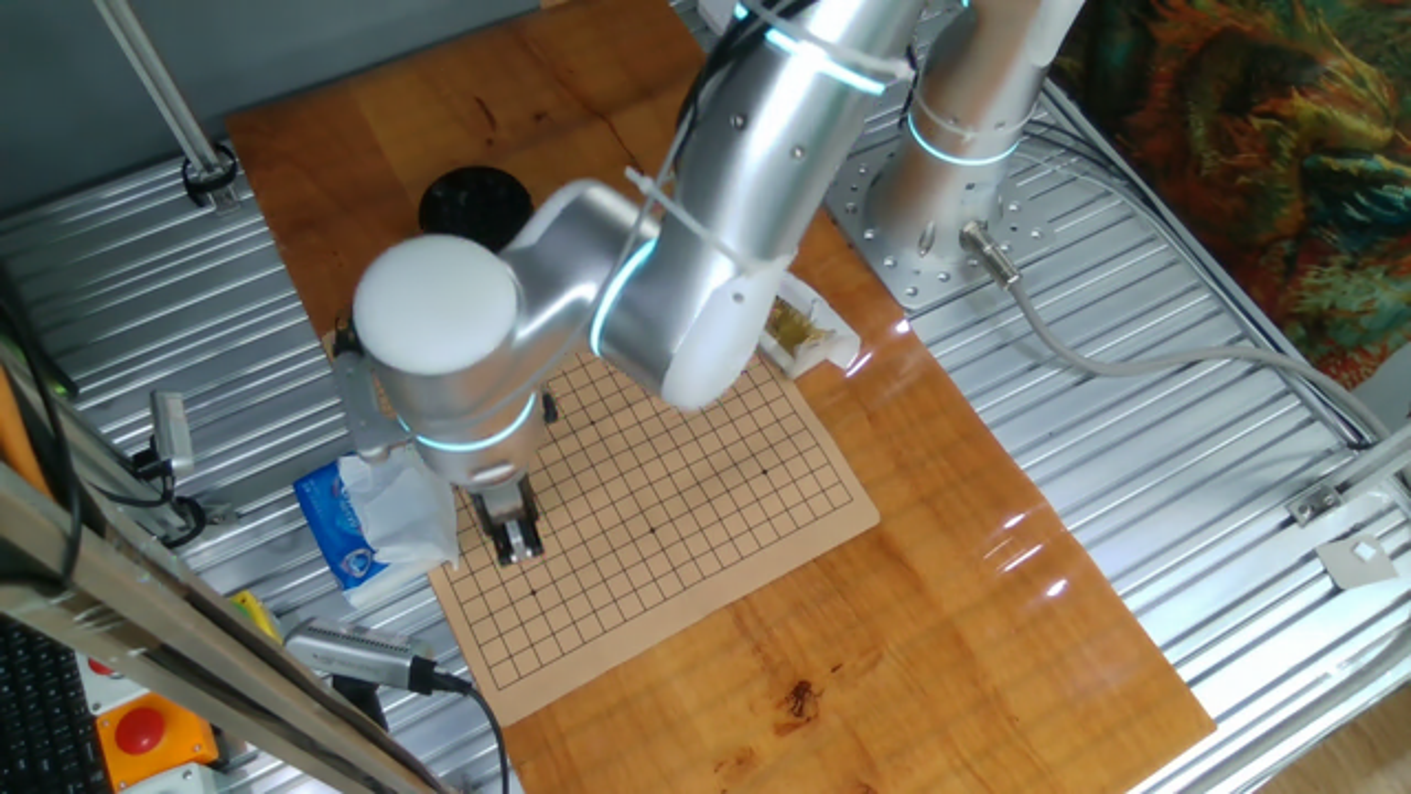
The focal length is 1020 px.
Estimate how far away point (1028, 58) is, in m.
0.952
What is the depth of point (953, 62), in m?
0.994
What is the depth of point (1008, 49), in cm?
94.6
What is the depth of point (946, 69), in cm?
100.4
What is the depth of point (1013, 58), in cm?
95.4
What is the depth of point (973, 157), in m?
1.073
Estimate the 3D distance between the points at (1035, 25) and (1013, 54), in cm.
4.5
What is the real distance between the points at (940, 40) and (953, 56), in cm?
3.8
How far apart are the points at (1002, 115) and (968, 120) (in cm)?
3.2
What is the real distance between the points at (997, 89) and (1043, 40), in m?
0.070
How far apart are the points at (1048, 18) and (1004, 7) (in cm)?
4.0
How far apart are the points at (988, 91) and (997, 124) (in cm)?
4.8
